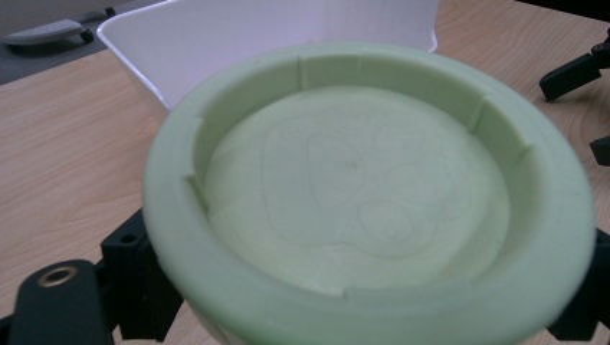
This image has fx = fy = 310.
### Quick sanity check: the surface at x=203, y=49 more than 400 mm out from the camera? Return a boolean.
False

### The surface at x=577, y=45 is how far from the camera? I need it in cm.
About 35.7 cm.

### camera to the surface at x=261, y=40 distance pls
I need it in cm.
About 29.6 cm.

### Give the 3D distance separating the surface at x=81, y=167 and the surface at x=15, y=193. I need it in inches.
About 1.8 in.

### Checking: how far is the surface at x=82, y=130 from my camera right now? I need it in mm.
About 279 mm.

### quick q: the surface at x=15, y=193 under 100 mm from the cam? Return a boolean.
False

